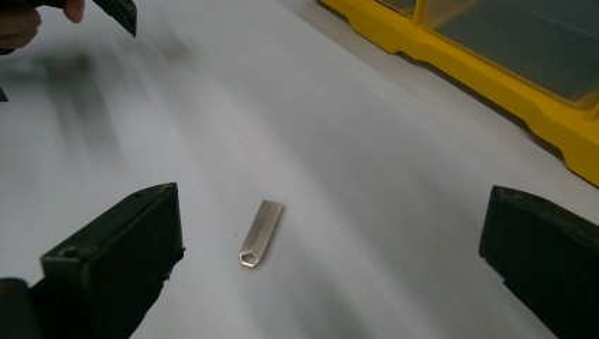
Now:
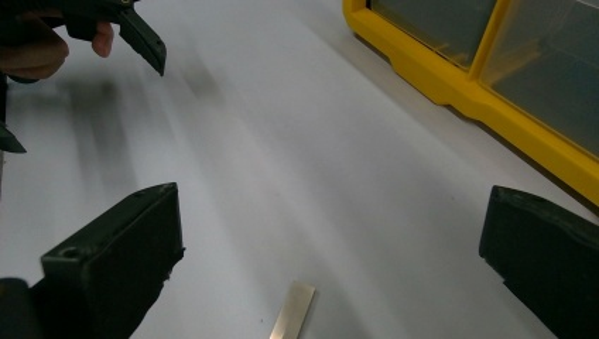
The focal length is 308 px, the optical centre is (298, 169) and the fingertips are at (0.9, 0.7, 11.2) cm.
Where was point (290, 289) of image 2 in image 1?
[261, 206]
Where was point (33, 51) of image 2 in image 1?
[7, 18]
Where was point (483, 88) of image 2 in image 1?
[427, 31]
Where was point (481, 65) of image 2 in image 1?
[422, 11]
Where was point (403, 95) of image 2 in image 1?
[360, 48]
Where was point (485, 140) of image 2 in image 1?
[432, 79]
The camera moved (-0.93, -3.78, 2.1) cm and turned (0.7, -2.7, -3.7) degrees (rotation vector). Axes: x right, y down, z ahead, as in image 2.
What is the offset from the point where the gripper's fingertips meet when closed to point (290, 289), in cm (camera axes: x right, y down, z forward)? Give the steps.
Match in image 1: (261, 206)
Lens distortion: small
Without the rotation = (261, 206) rotated by (-0.7, 2.7, 3.7) degrees = (273, 208)
Parallax in y = 208 - 289 = -81 px
Pixels from centre = 208 - 169 = 39 px
Depth = (focal length * move down - pixels from centre * move ahead) / parallax = (308 * (-3.78) - 39 * 2.1) / (-81) = (-1164.24 - 81.9) / (-81) = -1246.14 / (-81) = 15.4 cm
Right of the camera = (x - centre x) * depth / focal length = (290 - 298) * 15.4 / 308 = -0.4 cm
Down from the camera = (y - centre y) * depth / focal length = (289 - 169) * 15.4 / 308 = 6.0 cm
From the fingertips = (right, down, depth) - fingertips = (-0.4, 6.0, 15.4) - (0.9, 0.7, 11.2) = (-1.3, 5.3, 4.2) cm
Is that point where the fingertips would close? no
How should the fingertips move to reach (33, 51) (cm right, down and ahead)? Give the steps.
Match in image 1: (7, 18)
Lens distortion: small
Without the rotation = (7, 18) rotated by (-0.7, 2.7, 3.7) degrees = (44, 12)
Parallax in y = 12 - 51 = -39 px
Pixels from centre = 12 - 169 = -157 px
Depth = (focal length * move down - pixels from centre * move ahead) / parallax = (308 * (-3.78) - (-157) * 2.1) / (-39) = (-1164.24 - (-329.7)) / (-39) = -834.54 / (-39) = 21.4 cm
Right of the camera: about -18.6 cm
Down from the camera: about -8.2 cm
From the fingertips = (right, down, depth) - fingertips = (-18.6, -8.2, 21.4) - (0.9, 0.7, 11.2) = (-19.5, -8.9, 10.2) cm
Is that point where the fingertips would close? no
